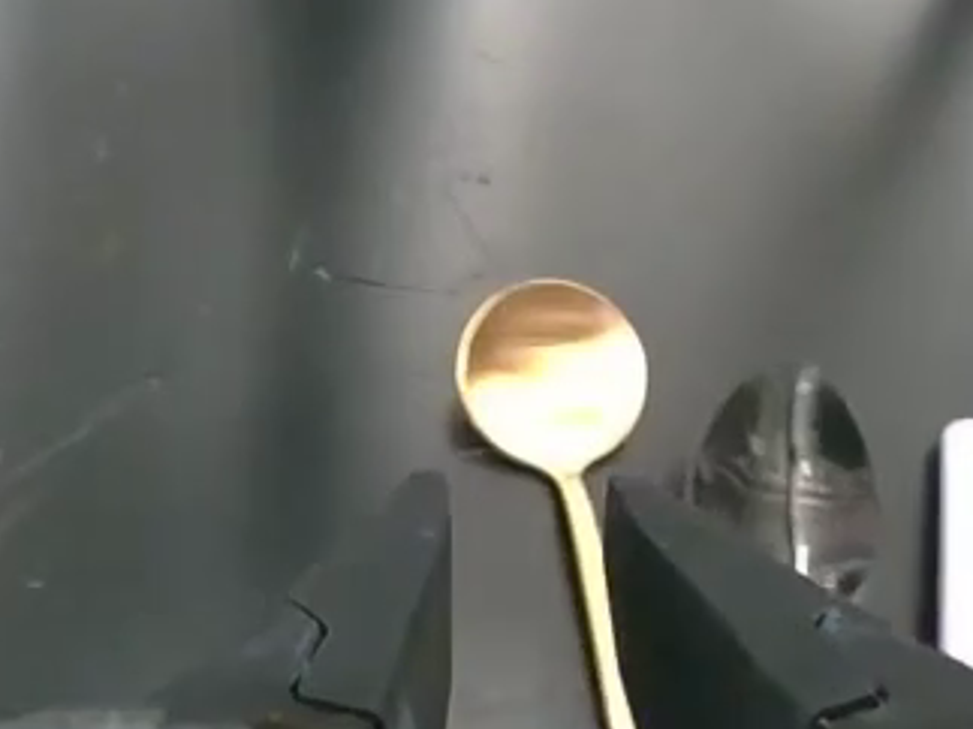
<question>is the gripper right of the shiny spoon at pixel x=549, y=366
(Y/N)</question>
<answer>N.</answer>
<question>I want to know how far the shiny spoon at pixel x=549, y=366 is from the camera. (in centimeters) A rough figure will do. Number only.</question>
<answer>20</answer>
